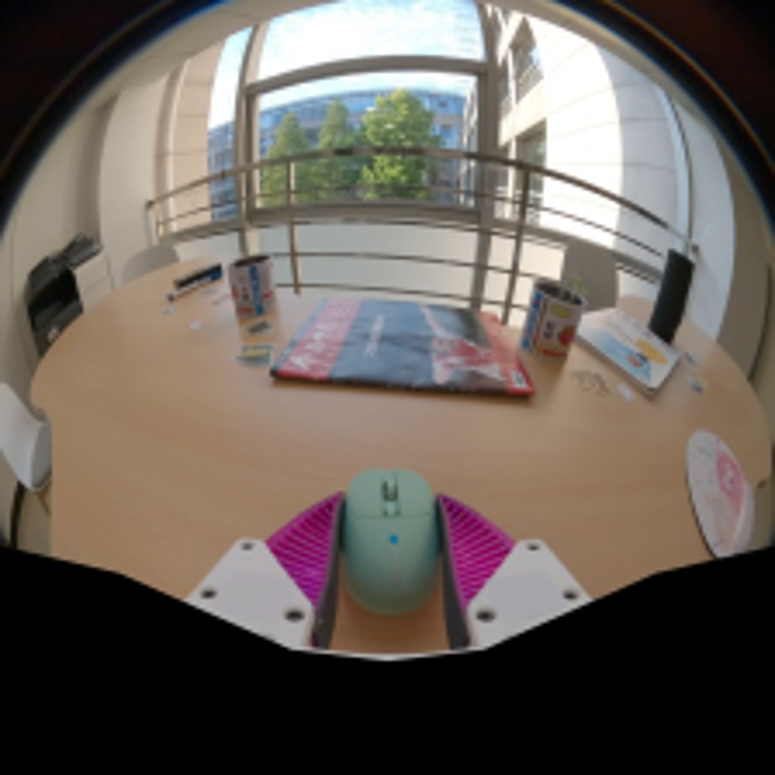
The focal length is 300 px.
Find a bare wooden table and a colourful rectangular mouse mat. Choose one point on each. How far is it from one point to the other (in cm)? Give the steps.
Bare wooden table: pixel (209, 434), depth ≈ 24.5 cm
Colourful rectangular mouse mat: pixel (409, 340), depth ≈ 36.3 cm
Offset across the image ≈ 21.7 cm
Depth offset = 36.3 - 24.5 = 11.8 cm
Straight-line distance = √(offset across the image² + depth offset²) = √(21.7² + 11.8²) = 24.7 cm
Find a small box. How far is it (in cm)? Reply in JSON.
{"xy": [250, 299], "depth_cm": 41.6}
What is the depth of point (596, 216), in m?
1.216
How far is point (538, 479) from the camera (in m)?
0.216
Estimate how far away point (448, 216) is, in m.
1.462
